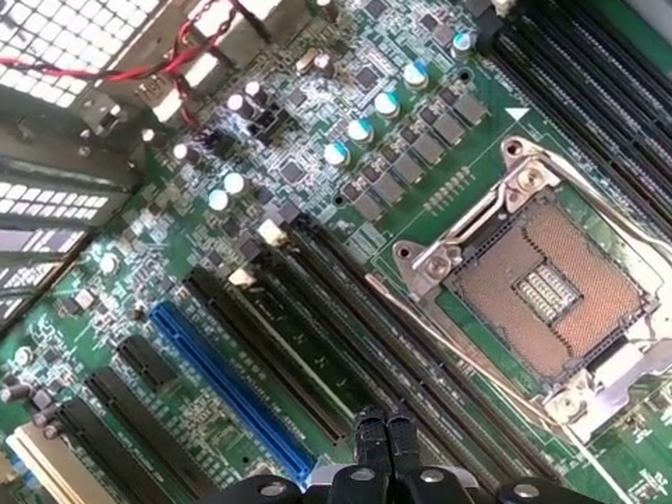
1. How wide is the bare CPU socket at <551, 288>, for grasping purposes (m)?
about 0.058 m
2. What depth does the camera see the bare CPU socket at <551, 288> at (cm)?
about 20.3 cm
